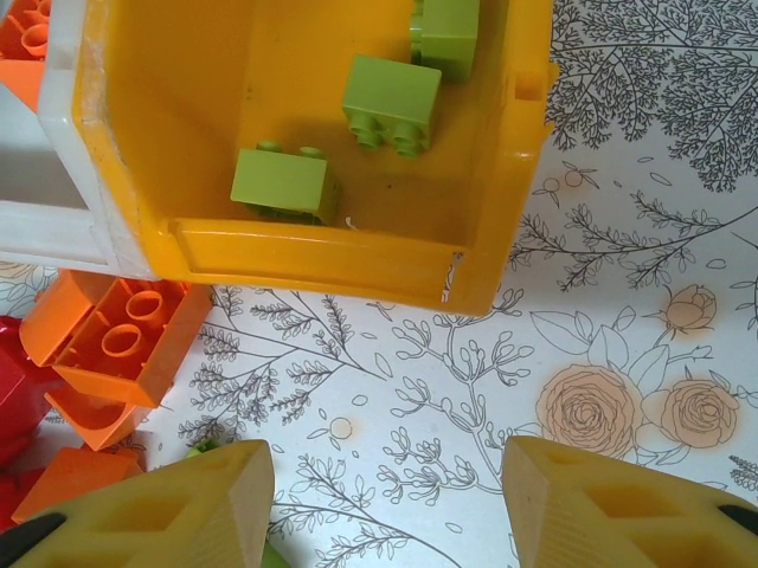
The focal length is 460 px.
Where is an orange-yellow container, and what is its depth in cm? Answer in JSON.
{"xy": [201, 79], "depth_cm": 16.3}
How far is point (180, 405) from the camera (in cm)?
19.5
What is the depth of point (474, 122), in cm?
18.6
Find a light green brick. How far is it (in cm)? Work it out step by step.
Position in the image: (443, 24)
Opposite edges: (411, 40), (476, 40)
Size in pixels = 476 - 411 = 65 px
Physical size: about 2.3 cm
Depth = focal length * physical size / size in pixels = 460 * 2.3 / 65 = 16.3 cm
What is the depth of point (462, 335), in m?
0.185
